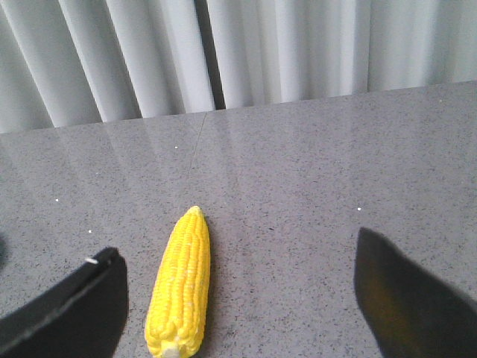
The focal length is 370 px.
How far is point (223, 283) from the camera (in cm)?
37.3
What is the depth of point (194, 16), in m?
0.672
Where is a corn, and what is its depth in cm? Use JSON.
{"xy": [176, 315], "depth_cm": 29.1}
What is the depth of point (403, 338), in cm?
8.9
